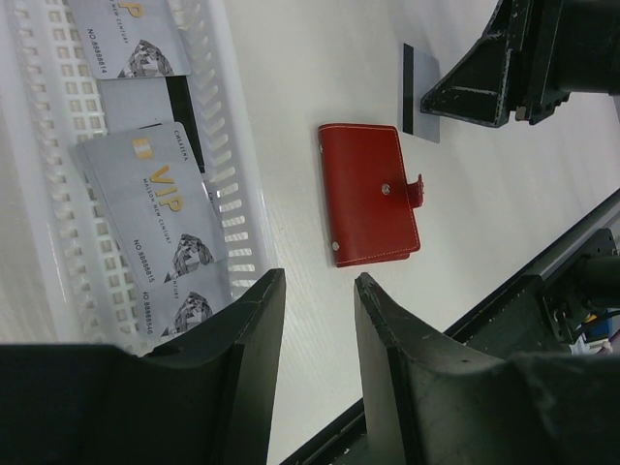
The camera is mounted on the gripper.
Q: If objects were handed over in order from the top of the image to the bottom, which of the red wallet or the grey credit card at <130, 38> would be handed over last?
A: the red wallet
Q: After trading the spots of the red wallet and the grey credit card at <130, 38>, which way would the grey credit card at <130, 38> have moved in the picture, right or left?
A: right
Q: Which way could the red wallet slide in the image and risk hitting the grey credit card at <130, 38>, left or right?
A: left
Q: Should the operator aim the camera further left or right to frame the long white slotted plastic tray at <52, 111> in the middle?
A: left
